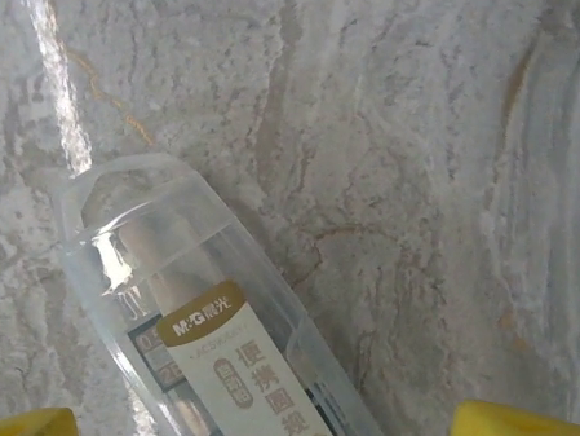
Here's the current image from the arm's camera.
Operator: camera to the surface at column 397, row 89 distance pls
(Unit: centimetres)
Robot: 12.6 centimetres
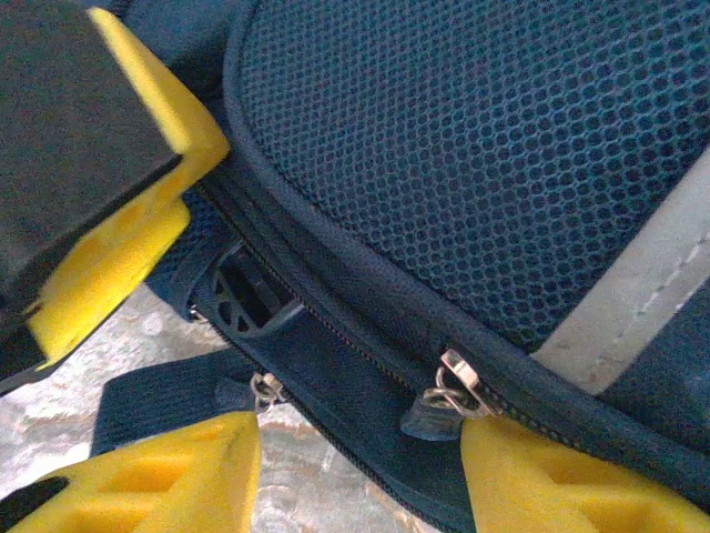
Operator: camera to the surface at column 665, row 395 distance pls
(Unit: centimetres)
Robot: 6.1 centimetres
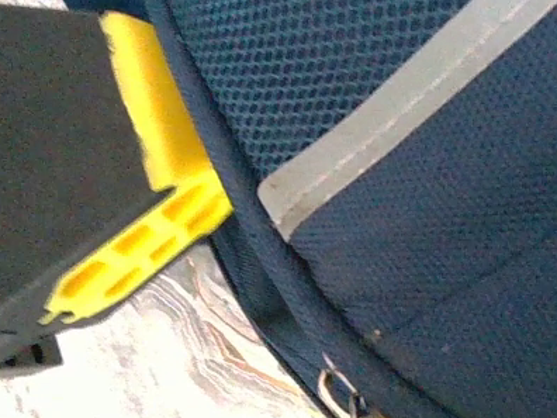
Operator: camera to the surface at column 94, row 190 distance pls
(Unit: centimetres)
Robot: 8.7 centimetres
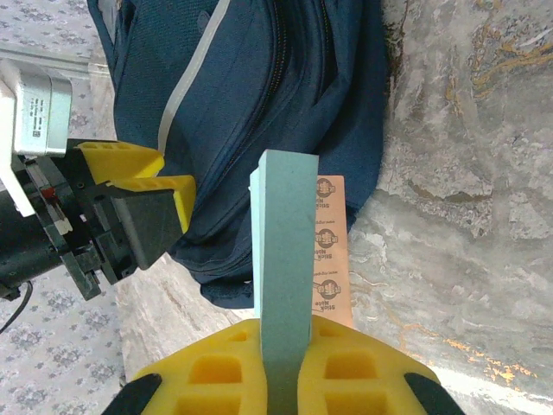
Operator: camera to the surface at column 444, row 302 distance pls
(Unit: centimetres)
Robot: 16.9 centimetres
